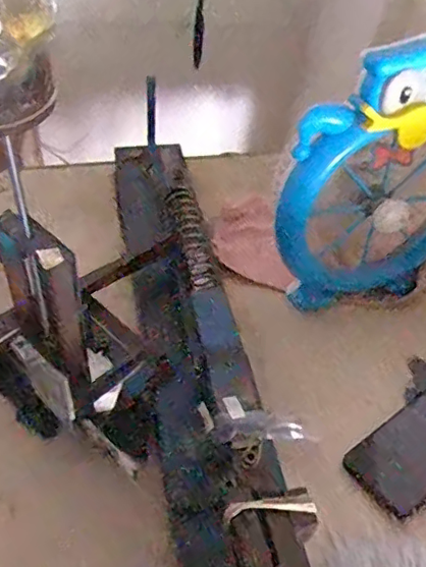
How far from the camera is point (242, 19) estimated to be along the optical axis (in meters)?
1.090

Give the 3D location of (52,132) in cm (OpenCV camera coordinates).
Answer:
(-34.5, -32.5, 121.4)

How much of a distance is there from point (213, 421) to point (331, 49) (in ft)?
3.467

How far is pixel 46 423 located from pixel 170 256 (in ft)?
0.721

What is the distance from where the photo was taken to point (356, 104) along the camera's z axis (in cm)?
56.1

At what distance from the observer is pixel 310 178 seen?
0.603 m

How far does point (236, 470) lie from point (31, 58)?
28.6 cm

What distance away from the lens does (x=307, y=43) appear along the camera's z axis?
1219 mm

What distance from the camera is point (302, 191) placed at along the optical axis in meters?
0.607

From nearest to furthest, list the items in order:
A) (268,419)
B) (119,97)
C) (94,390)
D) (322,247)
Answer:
(268,419)
(94,390)
(322,247)
(119,97)

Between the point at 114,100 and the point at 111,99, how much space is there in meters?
0.011

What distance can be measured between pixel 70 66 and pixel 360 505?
0.890 meters

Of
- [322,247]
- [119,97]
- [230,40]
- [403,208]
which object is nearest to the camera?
[403,208]

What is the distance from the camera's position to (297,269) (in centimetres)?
69.5

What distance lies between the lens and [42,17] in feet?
0.830

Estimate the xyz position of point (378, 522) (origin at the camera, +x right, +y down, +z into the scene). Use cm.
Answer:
(14.8, 21.4, 52.0)

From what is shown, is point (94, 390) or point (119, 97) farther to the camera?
point (119, 97)

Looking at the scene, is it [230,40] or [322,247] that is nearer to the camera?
[322,247]

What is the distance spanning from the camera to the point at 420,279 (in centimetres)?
73.1

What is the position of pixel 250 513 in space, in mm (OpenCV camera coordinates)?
(23, 143, 356)

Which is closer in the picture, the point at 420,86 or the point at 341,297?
the point at 420,86

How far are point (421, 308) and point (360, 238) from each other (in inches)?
4.68

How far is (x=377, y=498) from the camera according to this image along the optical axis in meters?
0.542
